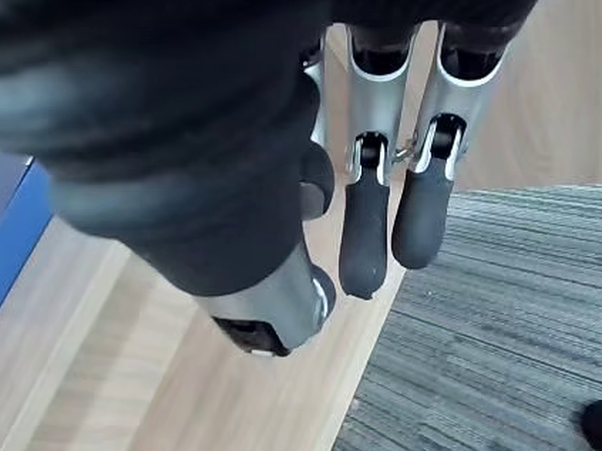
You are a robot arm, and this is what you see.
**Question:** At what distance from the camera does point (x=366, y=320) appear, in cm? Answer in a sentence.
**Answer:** The estimated depth of point (x=366, y=320) from the camera is 65.0cm.

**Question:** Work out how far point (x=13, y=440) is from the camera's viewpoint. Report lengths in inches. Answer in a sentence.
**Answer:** The range from the camera to point (x=13, y=440) is 12.5in.

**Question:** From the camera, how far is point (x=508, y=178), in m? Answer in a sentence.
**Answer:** Measured from the camera, point (x=508, y=178) is 0.614m away.

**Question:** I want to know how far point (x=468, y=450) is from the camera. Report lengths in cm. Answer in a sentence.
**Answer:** The z-distance from the camera to point (x=468, y=450) is 54.8cm.

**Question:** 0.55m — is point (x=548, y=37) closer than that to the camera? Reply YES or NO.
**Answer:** YES

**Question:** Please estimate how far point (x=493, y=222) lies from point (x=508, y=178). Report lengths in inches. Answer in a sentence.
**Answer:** Measured point to point, point (x=493, y=222) and point (x=508, y=178) are 3.3in apart.

